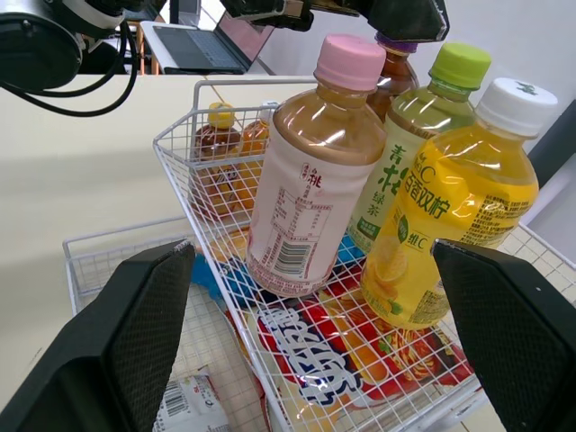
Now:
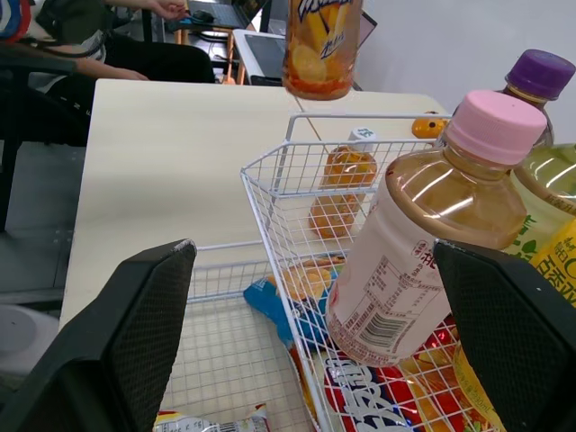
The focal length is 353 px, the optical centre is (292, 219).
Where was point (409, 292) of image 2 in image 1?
[306, 215]
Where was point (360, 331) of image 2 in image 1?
[274, 263]
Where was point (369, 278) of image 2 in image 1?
[273, 211]
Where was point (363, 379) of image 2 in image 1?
[291, 320]
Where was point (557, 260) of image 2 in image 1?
[416, 172]
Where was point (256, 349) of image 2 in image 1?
[194, 319]
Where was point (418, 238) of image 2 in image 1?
[302, 162]
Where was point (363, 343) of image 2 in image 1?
[278, 274]
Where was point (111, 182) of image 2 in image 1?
[18, 179]
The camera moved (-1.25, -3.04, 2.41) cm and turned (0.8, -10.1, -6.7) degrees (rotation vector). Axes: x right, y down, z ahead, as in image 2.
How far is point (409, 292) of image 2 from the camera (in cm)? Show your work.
In image 1: (306, 215)
Lens distortion: small
Corrected for the turn = (306, 215) rotated by (-0.8, 10.1, 6.7) degrees = (369, 225)
Shift in y = 225 - 292 = -67 px
Pixels from centre = 225 - 219 = 6 px
Depth = (focal length × move down - pixels from centre × move ahead) / shift = (353 × (-3.04) - 6 × 2.41) / (-67) = (-1073.12 - 14.46) / (-67) = -1087.58 / (-67) = 16.2 cm
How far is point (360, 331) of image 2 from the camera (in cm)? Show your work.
In image 1: (274, 263)
Lens distortion: small
Corrected for the turn = (274, 263) rotated by (-0.8, 10.1, 6.7) degrees = (331, 270)
Shift in y = 270 - 331 = -61 px
Pixels from centre = 270 - 219 = 51 px
Depth = (focal length × move down - pixels from centre × move ahead) / shift = (353 × (-3.04) - 51 × 2.41) / (-61) = (-1073.12 - 122.91) / (-61) = -1196.03 / (-61) = 19.6 cm
